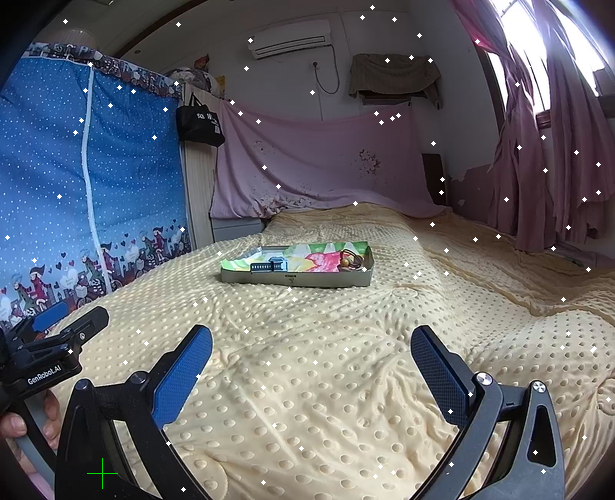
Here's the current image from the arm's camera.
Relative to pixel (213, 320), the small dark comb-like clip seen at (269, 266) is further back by 14.0 centimeters.
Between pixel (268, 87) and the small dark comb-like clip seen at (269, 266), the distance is 211.0 centimeters.
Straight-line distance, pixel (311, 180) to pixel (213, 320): 157.8 centimeters.
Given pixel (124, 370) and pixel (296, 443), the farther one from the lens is pixel (124, 370).
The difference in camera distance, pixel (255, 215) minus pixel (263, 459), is 149.4 centimeters.
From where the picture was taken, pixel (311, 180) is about 176.4 centimeters away.
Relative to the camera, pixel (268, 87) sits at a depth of 178.7 centimeters.
